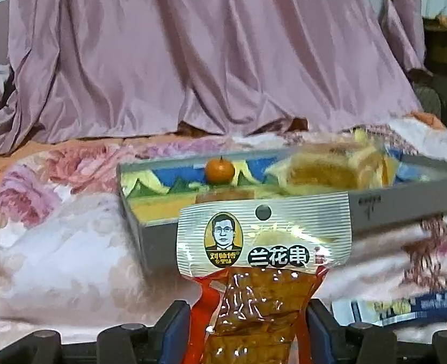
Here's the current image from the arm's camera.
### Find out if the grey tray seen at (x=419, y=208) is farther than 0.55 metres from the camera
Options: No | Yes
No

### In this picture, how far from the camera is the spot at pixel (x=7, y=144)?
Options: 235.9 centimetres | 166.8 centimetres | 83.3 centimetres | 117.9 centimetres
83.3 centimetres

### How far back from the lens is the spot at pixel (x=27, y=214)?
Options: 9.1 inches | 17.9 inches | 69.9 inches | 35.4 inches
17.9 inches

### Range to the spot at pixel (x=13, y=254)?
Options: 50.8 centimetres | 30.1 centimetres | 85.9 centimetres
30.1 centimetres

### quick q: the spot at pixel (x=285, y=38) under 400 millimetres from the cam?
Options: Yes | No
No

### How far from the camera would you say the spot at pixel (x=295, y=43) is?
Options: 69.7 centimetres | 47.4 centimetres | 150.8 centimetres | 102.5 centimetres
102.5 centimetres

